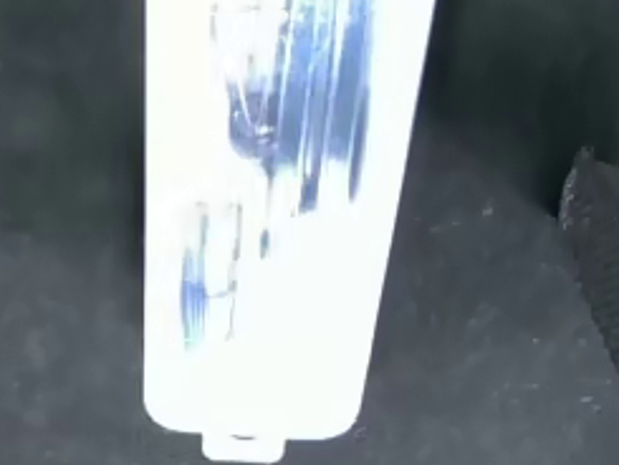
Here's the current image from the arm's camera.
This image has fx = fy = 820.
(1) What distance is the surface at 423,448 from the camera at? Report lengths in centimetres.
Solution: 15.1 cm.
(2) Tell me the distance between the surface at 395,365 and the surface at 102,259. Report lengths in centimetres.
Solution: Around 5.2 cm, point to point.
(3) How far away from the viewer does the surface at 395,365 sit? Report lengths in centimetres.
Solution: 14.0 cm from the camera.
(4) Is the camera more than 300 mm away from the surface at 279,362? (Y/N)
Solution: N.
